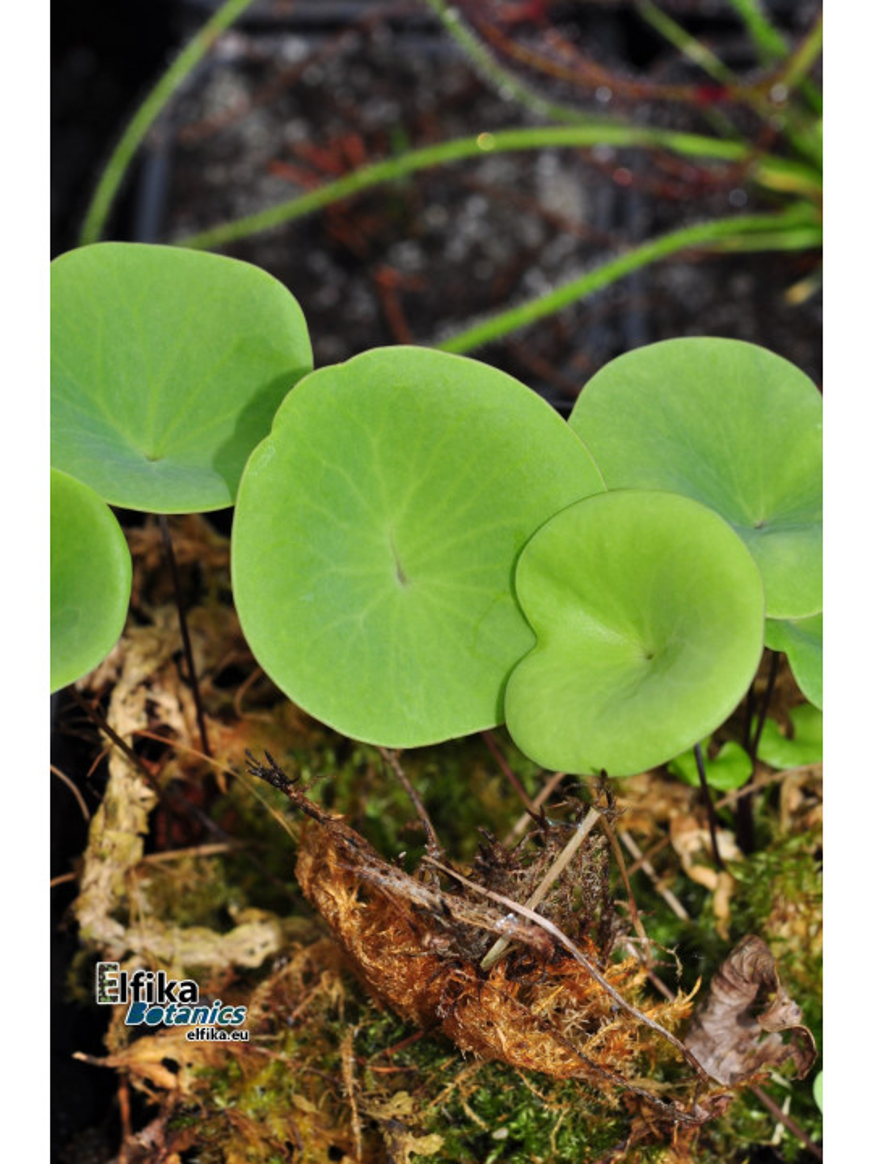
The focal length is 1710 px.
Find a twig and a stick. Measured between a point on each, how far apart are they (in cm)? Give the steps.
Twig: pixel (577, 956), depth ≈ 15.1 cm
Stick: pixel (547, 881), depth ≈ 15.2 cm
Offset across the image ≈ 0.7 cm
Depth offset = 15.2 − 15.1 = 0.1 cm
Straight-line distance = √(offset across the image² + depth offset²) = √(0.7² + 0.1²) = 0.7 cm
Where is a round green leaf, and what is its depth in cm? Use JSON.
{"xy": [398, 539], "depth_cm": 16.5}
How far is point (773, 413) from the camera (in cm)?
17.3
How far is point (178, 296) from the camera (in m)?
0.17
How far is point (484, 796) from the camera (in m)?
0.20
